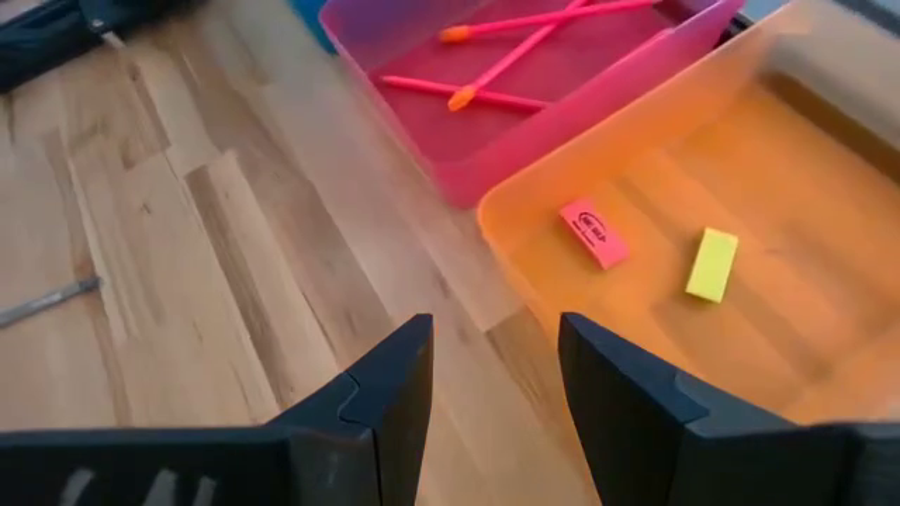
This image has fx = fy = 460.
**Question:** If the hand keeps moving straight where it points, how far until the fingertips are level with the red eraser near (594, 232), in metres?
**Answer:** around 0.19 metres

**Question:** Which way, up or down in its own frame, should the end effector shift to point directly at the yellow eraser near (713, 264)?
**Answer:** down

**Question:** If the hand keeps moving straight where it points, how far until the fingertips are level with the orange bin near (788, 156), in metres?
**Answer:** around 0.22 metres

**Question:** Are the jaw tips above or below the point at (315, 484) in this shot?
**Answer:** above

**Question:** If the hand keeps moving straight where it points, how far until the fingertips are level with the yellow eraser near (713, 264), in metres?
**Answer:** around 0.16 metres

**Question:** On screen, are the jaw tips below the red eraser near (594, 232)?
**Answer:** yes

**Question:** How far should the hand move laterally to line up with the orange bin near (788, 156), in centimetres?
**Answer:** right: 21 centimetres

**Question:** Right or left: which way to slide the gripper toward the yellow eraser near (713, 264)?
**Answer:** right

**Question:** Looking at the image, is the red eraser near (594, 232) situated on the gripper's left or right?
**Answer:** right

